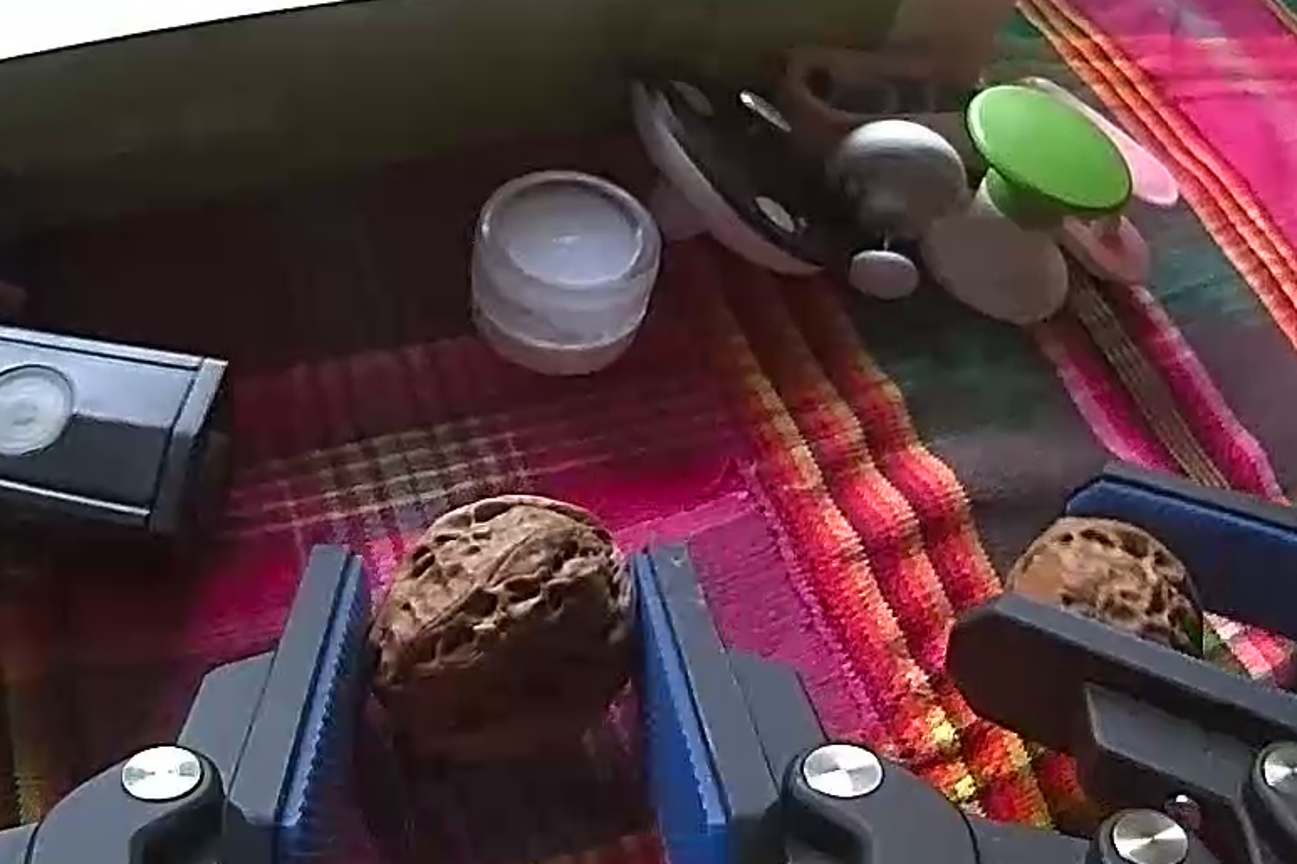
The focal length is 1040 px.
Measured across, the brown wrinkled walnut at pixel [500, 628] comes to 28 mm.
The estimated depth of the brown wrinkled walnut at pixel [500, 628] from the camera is 103 mm.
